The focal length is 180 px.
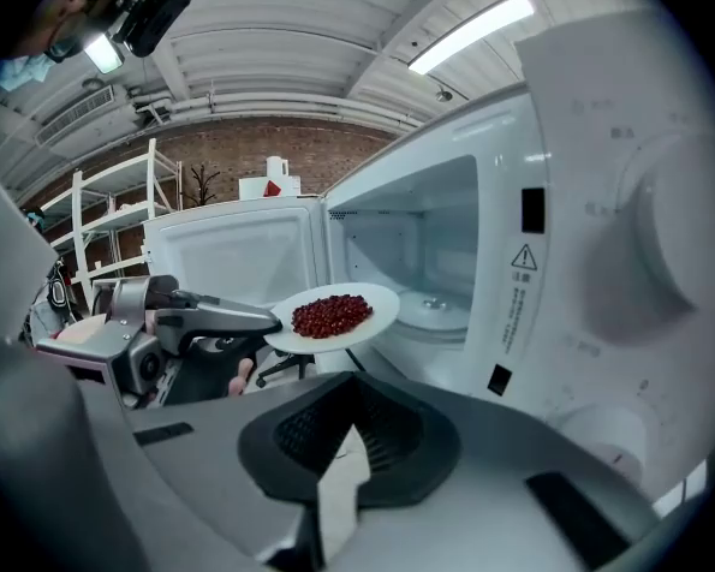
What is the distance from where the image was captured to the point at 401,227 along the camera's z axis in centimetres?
37.4

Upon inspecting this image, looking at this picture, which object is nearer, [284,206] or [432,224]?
[284,206]

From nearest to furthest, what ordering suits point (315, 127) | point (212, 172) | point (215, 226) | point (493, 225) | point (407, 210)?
point (493, 225) < point (215, 226) < point (407, 210) < point (212, 172) < point (315, 127)

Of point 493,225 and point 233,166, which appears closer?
point 493,225

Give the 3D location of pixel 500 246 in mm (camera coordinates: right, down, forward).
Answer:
(62, -17, 66)

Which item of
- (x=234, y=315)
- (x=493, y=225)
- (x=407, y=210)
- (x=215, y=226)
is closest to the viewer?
(x=493, y=225)

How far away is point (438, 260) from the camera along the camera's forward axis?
0.385m

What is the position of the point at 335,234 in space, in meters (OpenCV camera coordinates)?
(-0.038, -0.090, 0.308)

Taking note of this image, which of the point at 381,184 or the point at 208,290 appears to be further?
the point at 208,290

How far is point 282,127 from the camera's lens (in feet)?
4.914

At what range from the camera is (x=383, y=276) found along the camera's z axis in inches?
15.35

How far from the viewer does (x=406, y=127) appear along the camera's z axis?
182.0cm

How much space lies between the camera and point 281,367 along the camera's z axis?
1054mm

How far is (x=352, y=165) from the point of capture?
6.322 ft

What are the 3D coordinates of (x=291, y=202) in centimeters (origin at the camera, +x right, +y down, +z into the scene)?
(-10.8, -13.8, 27.0)

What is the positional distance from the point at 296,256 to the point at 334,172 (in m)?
2.020

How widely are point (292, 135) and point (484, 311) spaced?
236.9 cm

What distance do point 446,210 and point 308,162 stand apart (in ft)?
6.507

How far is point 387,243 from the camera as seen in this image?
375 mm

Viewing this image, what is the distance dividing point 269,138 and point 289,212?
2.061m

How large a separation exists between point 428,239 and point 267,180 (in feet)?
4.420

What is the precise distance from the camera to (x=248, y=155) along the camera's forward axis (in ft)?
4.726
